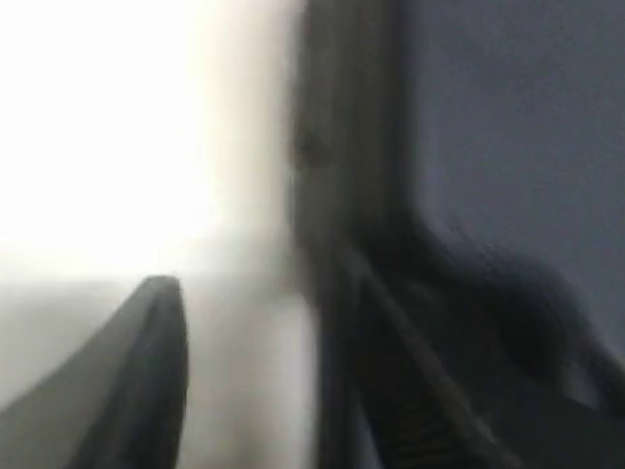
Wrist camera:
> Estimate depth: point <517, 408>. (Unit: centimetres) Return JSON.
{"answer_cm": 7.4}
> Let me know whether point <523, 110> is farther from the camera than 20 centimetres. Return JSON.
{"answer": false}
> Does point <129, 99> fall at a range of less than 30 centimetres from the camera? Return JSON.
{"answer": true}
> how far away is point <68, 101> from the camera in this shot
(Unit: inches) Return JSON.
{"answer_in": 6.4}
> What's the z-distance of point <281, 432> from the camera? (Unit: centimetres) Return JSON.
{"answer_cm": 17.7}
